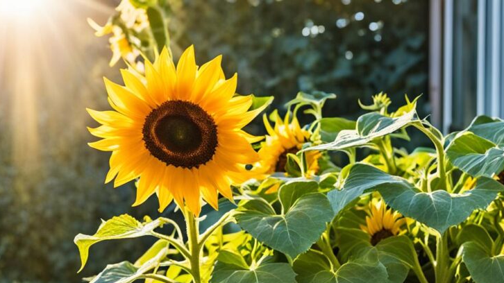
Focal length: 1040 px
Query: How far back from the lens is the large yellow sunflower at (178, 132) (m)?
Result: Depth: 1.144 meters.
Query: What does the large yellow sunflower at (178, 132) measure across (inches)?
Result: 7.4 inches or so.
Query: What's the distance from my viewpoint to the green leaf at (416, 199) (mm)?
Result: Roughly 1086 millimeters.
